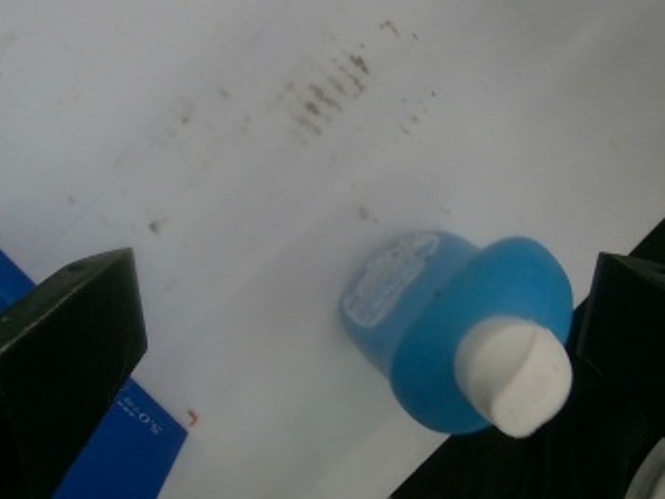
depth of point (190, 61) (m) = 0.300
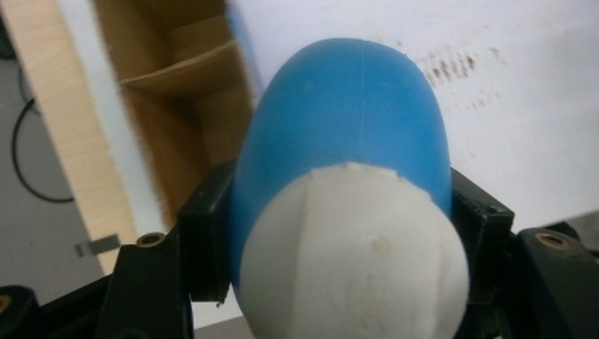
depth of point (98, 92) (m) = 0.405
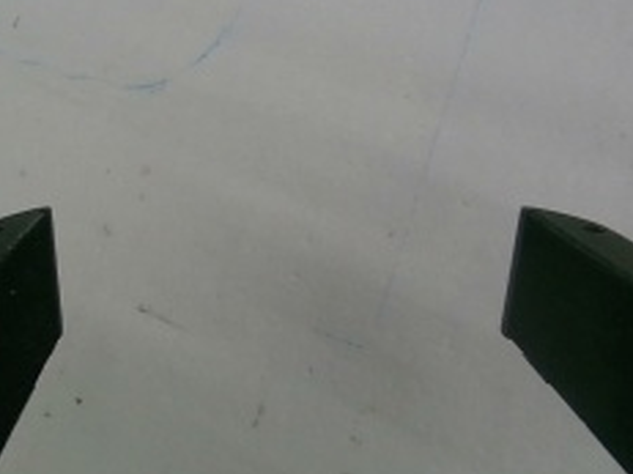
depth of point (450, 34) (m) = 0.185
